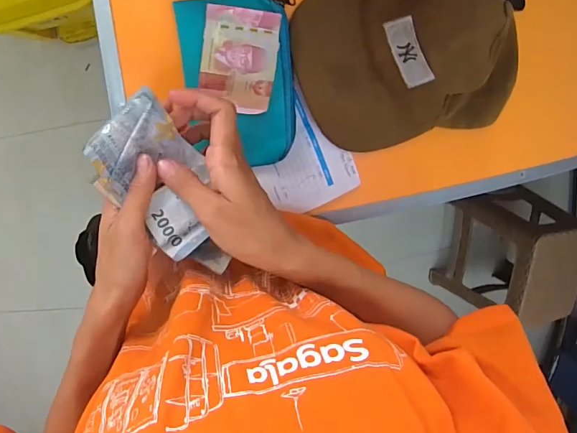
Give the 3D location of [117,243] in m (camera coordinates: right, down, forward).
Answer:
(-0.112, 0.019, 0.276)

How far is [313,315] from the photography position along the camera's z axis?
0.965 ft

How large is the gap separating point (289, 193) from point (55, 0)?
0.547 meters

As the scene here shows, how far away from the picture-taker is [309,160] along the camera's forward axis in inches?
16.72

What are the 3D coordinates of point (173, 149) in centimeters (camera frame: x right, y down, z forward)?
(-8.4, -4.9, 31.1)

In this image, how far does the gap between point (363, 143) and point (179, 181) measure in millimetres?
210

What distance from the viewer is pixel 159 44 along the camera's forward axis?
362 millimetres

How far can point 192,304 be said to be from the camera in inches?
11.43

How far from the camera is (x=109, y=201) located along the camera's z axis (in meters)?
0.282

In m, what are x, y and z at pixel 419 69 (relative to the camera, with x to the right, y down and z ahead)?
(0.122, -0.123, 0.364)

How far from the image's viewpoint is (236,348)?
274 millimetres

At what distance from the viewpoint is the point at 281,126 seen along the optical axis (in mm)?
393

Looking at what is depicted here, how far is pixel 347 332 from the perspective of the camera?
269 millimetres

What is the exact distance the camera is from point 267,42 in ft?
1.175

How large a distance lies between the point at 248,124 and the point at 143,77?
0.105 metres

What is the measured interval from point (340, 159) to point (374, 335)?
20.6 centimetres

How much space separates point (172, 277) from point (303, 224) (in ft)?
0.431
